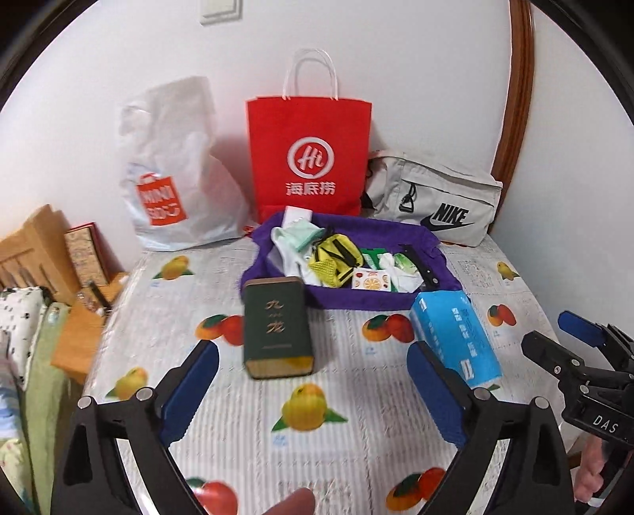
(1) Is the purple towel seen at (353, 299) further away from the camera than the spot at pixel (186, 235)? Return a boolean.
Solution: False
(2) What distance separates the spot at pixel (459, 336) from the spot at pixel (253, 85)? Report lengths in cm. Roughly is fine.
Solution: About 60 centimeters.
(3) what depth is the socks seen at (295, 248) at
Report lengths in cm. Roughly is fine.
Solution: About 39 centimeters.
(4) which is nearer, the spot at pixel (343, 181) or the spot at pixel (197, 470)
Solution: The spot at pixel (197, 470).
